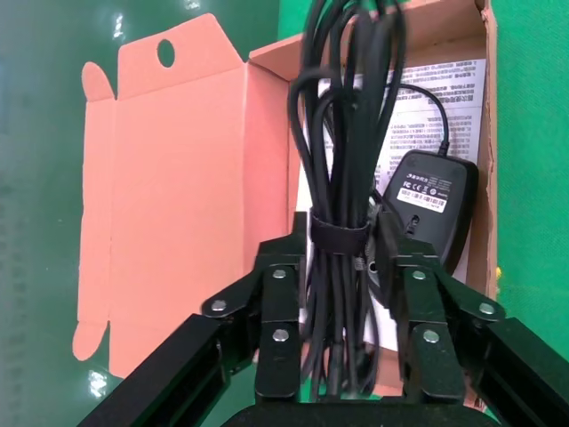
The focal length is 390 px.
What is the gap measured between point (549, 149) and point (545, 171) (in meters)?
0.01

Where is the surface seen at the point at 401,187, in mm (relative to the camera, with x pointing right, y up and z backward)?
(73, 16, -235)

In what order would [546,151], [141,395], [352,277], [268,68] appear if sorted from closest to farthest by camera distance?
[141,395], [352,277], [546,151], [268,68]

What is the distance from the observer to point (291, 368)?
3.36 inches

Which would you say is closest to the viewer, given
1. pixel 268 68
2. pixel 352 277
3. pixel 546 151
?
pixel 352 277

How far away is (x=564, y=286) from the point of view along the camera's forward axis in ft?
0.66

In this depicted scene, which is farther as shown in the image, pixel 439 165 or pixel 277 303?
pixel 439 165

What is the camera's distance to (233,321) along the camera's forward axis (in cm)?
10.6

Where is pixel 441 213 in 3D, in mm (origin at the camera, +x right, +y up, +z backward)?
(91, 0, -217)

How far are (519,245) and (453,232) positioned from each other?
43 millimetres

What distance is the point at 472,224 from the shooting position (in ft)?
0.74

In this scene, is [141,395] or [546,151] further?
[546,151]

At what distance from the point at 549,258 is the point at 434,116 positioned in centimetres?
11.0

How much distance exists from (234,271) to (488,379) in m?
0.21

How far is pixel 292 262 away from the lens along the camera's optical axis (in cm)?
12.8

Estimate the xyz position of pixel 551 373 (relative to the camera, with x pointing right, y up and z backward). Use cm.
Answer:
(5.9, -3.5, -8.0)

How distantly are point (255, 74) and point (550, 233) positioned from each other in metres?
0.22

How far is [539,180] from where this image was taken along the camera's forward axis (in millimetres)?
209

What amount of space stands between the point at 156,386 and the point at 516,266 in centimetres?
21.2

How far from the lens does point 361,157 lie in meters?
0.14

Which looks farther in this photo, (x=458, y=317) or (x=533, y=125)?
(x=533, y=125)

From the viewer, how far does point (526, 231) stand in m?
0.21

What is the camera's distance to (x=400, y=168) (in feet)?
0.78
